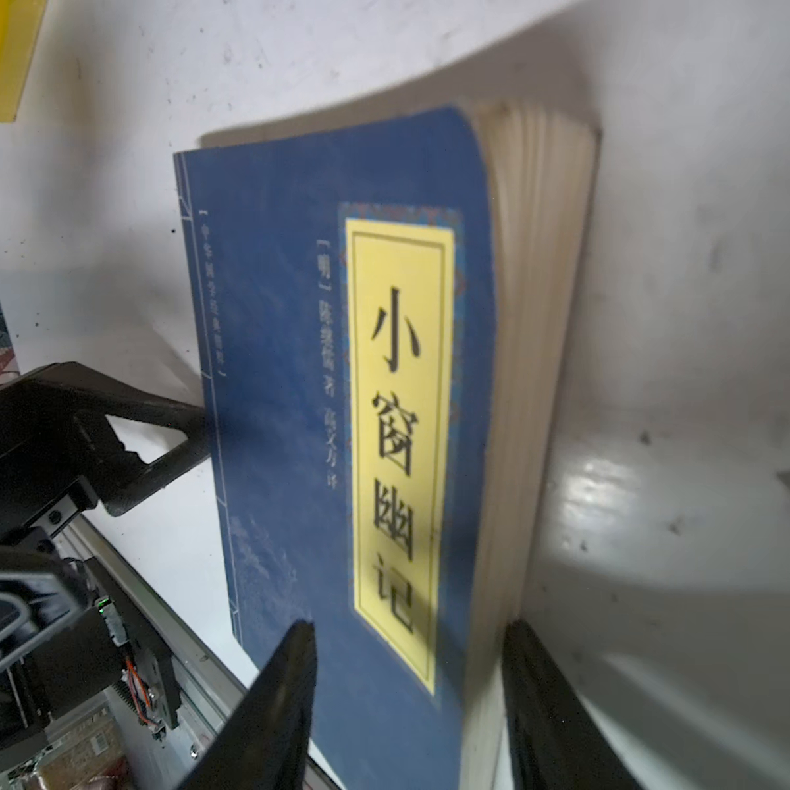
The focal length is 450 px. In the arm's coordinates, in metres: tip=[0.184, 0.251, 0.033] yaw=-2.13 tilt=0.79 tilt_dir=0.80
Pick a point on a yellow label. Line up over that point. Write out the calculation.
Yellow label: pixel (399, 256)
Going straight down, the gripper lands at: (418, 629)
Error right in the picture ~ -0.003 m
Error up in the picture ~ 0.074 m
Picture right, in the arm's axes = (cos(yaw), sin(yaw)) = (cos(-2.13), sin(-2.13)) = (-0.531, -0.848)
Picture up, in the arm's axes = (-sin(yaw), cos(yaw)) = (0.848, -0.531)
Move = error right * picture right + error up * picture up = -0.003 * (-0.531, -0.848) + 0.074 * (0.848, -0.531) = (0.064, -0.037) m
Target = tip + move = (0.184, 0.251) + (0.064, -0.037) = (0.248, 0.214) m
Distance to move = sqrt(0.064**2 + (-0.037)**2) = 0.074 m
Lined up before moving (within 0.02 m)? 0.074 >= 0.02, so no
